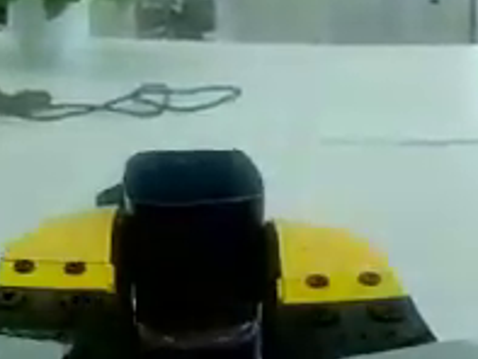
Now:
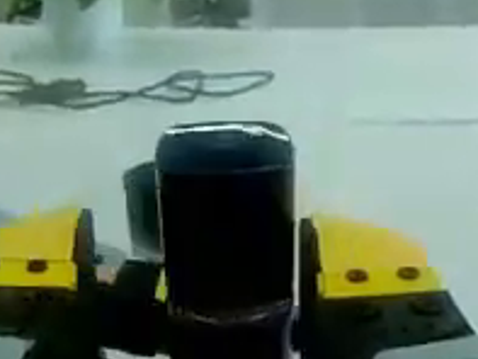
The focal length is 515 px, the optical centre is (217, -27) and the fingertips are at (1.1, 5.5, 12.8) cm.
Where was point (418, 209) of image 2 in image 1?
[384, 223]
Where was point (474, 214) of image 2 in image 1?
[442, 232]
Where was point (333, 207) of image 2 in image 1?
[296, 213]
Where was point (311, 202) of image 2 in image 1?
[275, 211]
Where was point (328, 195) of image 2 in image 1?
[292, 202]
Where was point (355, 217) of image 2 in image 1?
[317, 222]
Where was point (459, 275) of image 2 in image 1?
[427, 290]
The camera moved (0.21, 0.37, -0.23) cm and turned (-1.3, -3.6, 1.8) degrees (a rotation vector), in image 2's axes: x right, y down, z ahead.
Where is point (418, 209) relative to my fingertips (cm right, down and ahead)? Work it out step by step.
In image 1: (384, 223)
Lens distortion: too large to triangulate
Depth ~ 30.0 cm
Right of the camera ~ 13.5 cm
Down from the camera ~ 15.9 cm
From the fingertips = (right, down, depth) - fingertips = (13.5, 15.9, 30.0) - (1.1, 5.5, 12.8) = (12.4, 10.4, 17.2) cm
Is that point where the fingertips would close? no
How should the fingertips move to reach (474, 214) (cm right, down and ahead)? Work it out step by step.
In image 1: (442, 232)
Lens distortion: too large to triangulate
Depth ~ 28.1 cm
Right of the camera ~ 16.9 cm
Down from the camera ~ 15.9 cm
From the fingertips = (right, down, depth) - fingertips = (16.9, 15.9, 28.1) - (1.1, 5.5, 12.8) = (15.8, 10.4, 15.3) cm
Is that point where the fingertips would close? no
